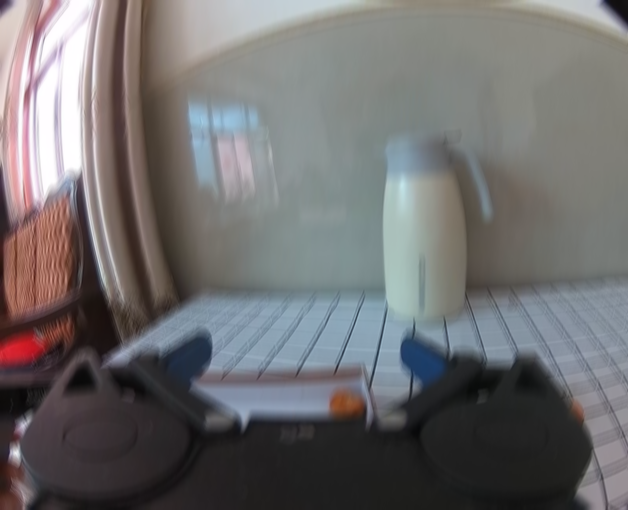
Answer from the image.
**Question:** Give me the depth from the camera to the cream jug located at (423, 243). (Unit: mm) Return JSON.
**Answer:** {"result_mm": 375}

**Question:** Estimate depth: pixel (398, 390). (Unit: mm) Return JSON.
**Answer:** {"result_mm": 290}

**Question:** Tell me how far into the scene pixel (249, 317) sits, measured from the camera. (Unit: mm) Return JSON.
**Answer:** {"result_mm": 515}

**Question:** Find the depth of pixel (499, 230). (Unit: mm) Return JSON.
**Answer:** {"result_mm": 437}

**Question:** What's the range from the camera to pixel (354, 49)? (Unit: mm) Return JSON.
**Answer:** {"result_mm": 426}

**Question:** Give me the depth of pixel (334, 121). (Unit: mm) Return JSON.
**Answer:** {"result_mm": 482}

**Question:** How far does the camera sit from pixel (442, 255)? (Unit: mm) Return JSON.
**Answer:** {"result_mm": 375}

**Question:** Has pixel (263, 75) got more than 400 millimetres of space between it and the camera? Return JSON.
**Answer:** {"result": true}

